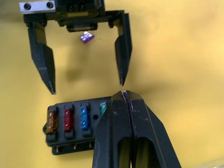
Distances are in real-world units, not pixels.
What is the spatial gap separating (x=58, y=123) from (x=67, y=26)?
0.350 ft

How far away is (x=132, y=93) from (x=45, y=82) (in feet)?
0.294

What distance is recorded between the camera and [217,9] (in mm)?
224

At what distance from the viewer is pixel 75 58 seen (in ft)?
0.591

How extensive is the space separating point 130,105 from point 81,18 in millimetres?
113

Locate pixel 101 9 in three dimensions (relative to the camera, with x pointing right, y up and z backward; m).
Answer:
(-0.010, 0.073, -0.134)

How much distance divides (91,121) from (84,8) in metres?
0.101

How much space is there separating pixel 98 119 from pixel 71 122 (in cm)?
2.3

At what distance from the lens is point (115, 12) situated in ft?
0.478

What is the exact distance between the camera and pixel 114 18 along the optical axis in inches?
5.89

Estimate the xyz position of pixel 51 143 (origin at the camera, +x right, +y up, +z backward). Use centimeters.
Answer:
(-5.1, -5.1, -11.5)

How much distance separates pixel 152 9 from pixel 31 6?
0.179m

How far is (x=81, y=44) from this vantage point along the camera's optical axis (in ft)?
0.625

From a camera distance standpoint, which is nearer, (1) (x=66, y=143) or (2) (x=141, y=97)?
(2) (x=141, y=97)

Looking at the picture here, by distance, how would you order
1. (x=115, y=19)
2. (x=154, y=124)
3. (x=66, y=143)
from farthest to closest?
(x=115, y=19) → (x=66, y=143) → (x=154, y=124)

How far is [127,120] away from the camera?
0.210 feet

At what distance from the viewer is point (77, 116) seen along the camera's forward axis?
0.124 metres

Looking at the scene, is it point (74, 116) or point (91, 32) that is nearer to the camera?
point (74, 116)

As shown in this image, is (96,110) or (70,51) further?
(70,51)

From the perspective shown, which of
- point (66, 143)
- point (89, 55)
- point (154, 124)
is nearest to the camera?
point (154, 124)

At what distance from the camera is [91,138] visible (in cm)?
11.6

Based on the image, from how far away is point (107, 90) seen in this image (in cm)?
16.1

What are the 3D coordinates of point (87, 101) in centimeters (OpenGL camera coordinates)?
(-2.3, -1.7, -13.1)
